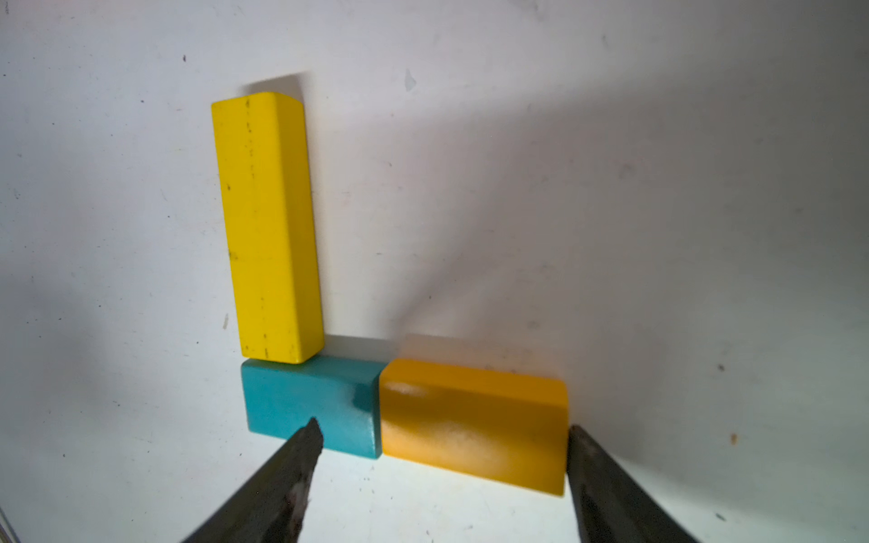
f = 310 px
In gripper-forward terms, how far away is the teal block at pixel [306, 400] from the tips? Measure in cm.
roughly 1.9 centimeters
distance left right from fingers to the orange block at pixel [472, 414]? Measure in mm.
12 millimeters to the right
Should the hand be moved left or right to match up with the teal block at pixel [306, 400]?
left
